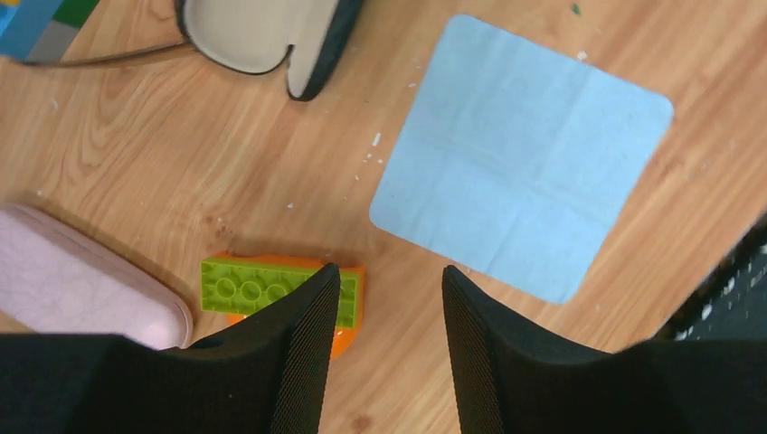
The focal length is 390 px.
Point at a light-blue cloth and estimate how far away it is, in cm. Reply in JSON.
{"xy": [531, 136], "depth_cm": 22.9}
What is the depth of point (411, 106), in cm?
23.5
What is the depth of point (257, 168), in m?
0.25
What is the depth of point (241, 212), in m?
0.26
